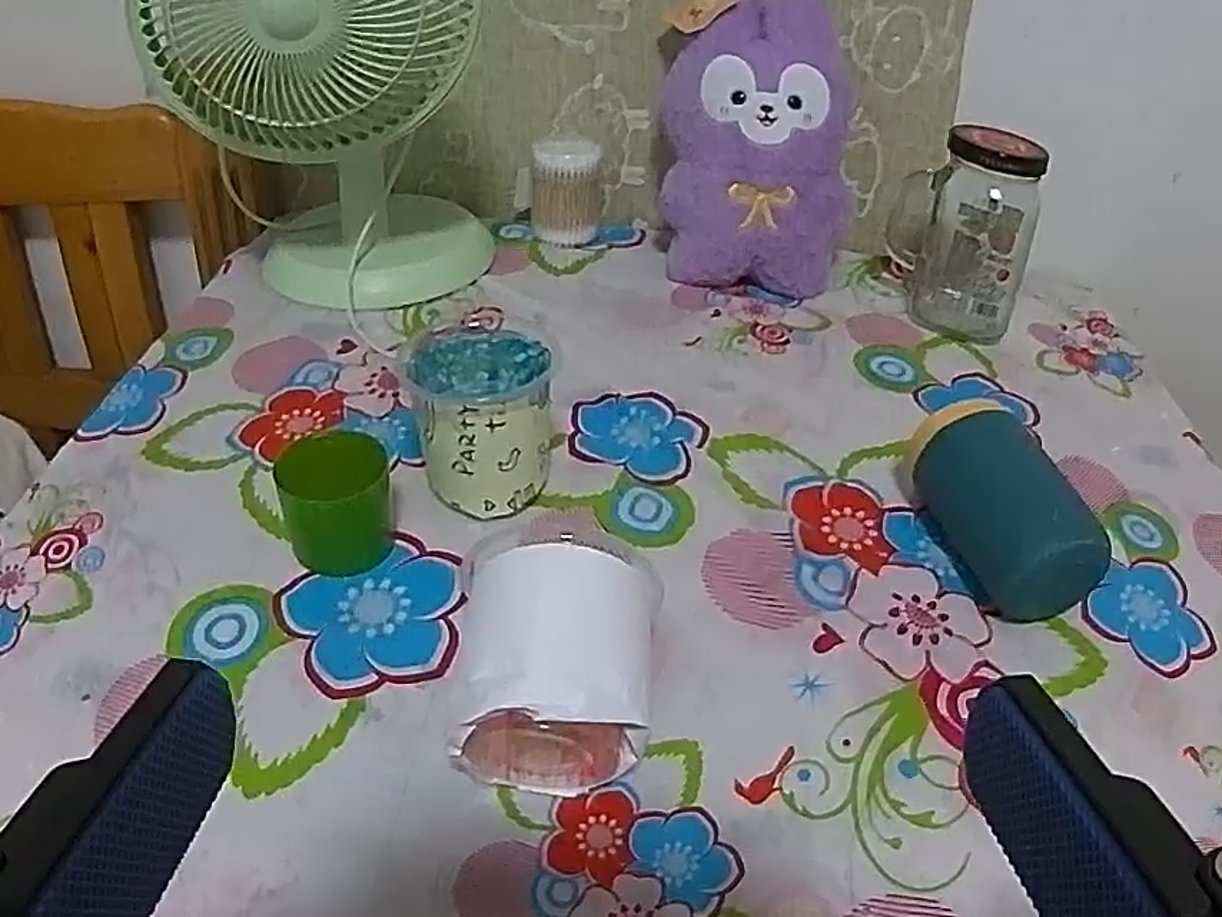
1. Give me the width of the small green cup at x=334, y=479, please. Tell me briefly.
The estimated width of the small green cup at x=334, y=479 is 4.7 cm.
